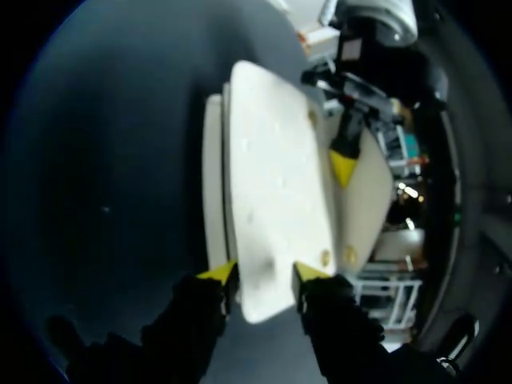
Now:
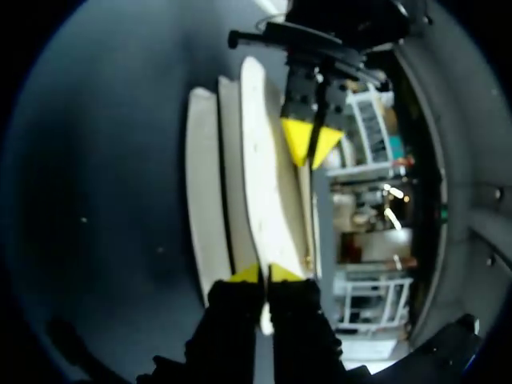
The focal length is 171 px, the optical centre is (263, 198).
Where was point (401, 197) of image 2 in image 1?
[415, 196]
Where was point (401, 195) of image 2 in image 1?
[415, 195]
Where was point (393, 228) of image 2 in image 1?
[406, 228]
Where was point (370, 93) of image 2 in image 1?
hidden
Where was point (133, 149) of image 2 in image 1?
[149, 149]
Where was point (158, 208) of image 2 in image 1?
[171, 200]
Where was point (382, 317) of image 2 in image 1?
[390, 318]
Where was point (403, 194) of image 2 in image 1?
[418, 194]
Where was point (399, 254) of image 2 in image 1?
[411, 255]
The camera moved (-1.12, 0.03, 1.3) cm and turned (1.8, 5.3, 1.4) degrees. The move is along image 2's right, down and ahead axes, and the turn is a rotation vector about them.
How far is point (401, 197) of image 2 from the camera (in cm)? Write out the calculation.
Same point in image 1: (415, 196)
Lens distortion: too large to triangulate
Depth by eye ≈ 280.5 cm
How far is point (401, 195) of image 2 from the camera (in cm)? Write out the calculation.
Same point in image 1: (415, 195)
Lens distortion: too large to triangulate
Depth by eye ≈ 279.3 cm
